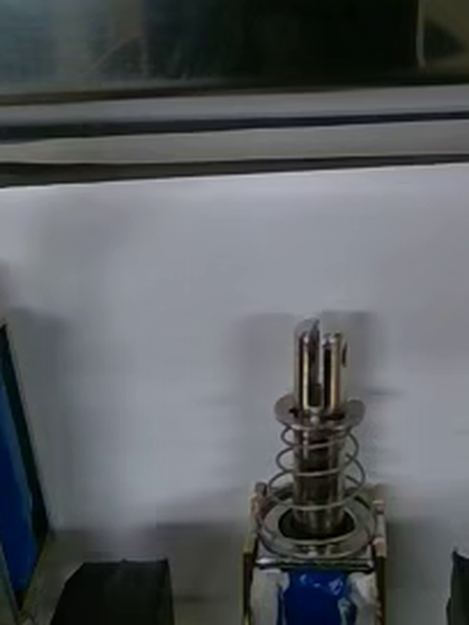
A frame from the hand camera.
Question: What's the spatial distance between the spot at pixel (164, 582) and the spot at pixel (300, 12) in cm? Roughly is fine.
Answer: 7 centimetres.

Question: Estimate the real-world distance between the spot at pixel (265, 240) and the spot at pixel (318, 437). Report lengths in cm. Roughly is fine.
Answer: 2 centimetres.

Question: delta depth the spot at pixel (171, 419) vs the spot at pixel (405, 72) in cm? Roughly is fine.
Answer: 4 centimetres.

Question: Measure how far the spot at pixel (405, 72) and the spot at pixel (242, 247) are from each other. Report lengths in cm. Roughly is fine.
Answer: 4 centimetres.

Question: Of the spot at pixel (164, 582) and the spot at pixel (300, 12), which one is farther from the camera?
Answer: The spot at pixel (164, 582).

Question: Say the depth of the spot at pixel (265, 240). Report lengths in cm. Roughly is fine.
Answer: 10 centimetres.

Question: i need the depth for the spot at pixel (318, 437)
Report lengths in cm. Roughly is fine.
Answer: 10 centimetres.

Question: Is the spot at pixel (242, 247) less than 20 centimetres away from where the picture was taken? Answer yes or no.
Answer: Yes.

